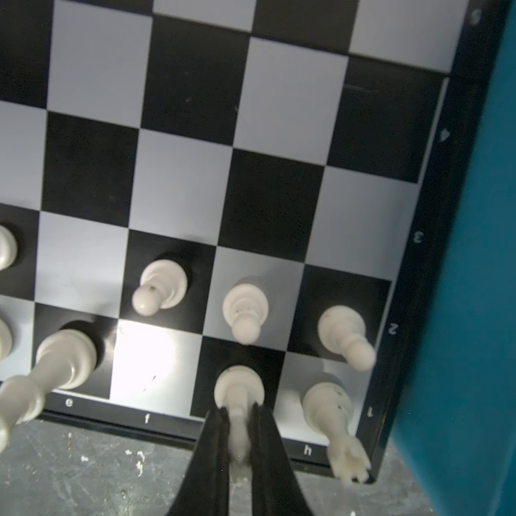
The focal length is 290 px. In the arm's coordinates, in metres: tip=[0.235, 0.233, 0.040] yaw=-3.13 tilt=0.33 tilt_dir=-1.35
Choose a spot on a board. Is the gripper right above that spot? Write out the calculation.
Board: pixel (89, 156)
Where the gripper would land: (234, 421)
Offset right in the picture ≈ -0.050 m
Offset up in the picture ≈ 0.081 m
Picture right, in the arm's axes = (cos(yaw), sin(yaw)) = (cos(-3.13), sin(-3.13)) = (-1.000, -0.012)
Picture up, in the arm's axes = (-sin(yaw), cos(yaw)) = (0.012, -1.000)
Move = offset right × picture right + offset up × picture up = -0.050 × (-1.000, -0.012) + 0.081 × (0.012, -1.000) = (0.051, -0.080) m
Goal = tip + move = (0.235, 0.233) + (0.051, -0.080) = (0.286, 0.153) m
Distance to move = √(0.051² + (-0.080)²) = 0.095 m
Lined up (within 0.02 m)? 0.095 ≥ 0.02, so no
